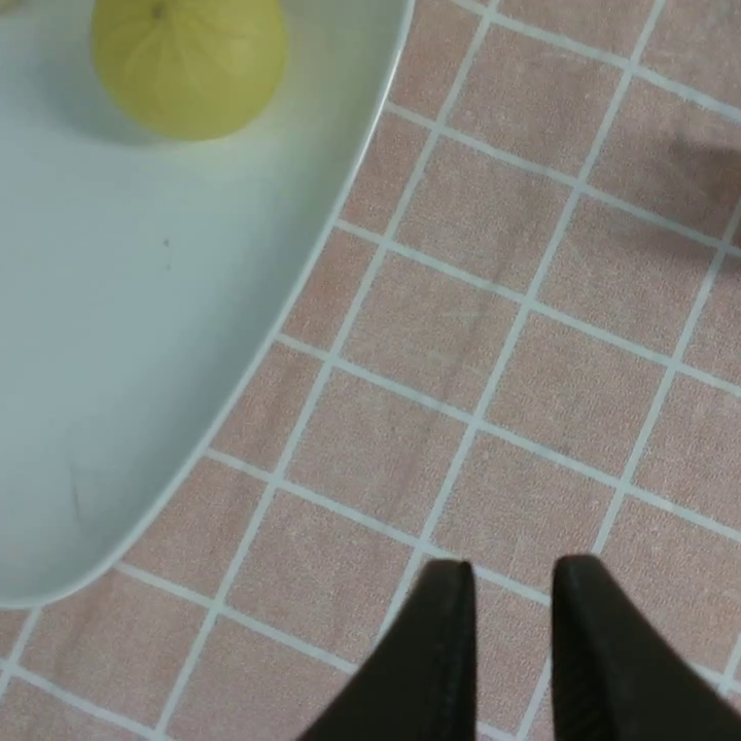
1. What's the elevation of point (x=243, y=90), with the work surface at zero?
Roughly 36 mm
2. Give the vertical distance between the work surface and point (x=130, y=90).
Roughly 40 mm
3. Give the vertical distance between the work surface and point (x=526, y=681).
Roughly 0 mm
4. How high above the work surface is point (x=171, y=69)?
Roughly 46 mm
